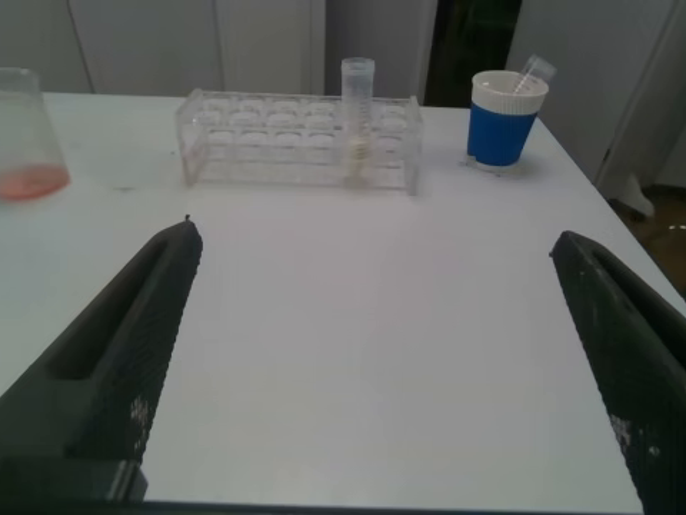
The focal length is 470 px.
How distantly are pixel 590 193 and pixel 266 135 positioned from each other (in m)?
0.34

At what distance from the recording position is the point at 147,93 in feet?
4.58

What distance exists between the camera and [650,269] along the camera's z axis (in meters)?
0.40

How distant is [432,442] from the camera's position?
26.8cm

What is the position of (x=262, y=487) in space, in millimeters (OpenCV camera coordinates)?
(-43, 123, 245)

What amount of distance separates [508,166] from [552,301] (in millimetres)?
218

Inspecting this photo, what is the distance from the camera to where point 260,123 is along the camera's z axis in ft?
1.51

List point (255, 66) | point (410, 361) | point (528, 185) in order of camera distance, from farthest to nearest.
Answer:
point (255, 66)
point (528, 185)
point (410, 361)

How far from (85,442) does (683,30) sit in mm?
1795

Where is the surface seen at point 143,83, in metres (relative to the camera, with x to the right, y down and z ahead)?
(-0.597, -0.519, 1.379)

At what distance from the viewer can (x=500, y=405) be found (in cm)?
28.8

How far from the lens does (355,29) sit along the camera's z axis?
48.19 inches

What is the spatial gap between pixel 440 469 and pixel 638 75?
5.183 feet

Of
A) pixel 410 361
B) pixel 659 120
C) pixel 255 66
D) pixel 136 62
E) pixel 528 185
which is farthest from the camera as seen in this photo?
pixel 659 120

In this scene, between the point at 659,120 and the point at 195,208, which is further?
the point at 659,120

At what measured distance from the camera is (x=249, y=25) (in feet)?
3.85

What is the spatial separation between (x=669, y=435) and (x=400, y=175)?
42.5cm

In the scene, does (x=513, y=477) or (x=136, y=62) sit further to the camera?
(x=136, y=62)

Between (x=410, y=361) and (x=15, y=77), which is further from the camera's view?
(x=15, y=77)

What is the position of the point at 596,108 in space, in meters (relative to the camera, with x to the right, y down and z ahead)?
(0.818, -0.481, 1.498)

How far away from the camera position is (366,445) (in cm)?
26.5

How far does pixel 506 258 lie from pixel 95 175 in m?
0.42

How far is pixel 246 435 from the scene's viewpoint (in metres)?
0.27
